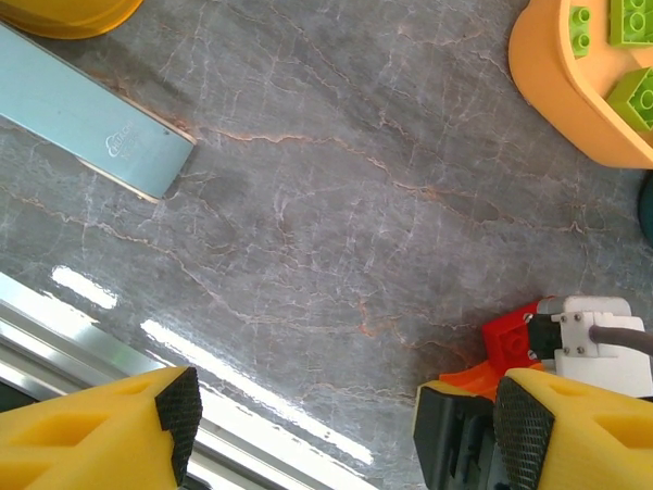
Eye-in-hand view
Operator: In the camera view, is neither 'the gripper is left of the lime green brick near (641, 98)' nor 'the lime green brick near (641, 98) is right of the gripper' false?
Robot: Yes
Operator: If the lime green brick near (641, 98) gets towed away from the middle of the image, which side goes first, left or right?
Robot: Right
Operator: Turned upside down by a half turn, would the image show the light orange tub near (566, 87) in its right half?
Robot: No
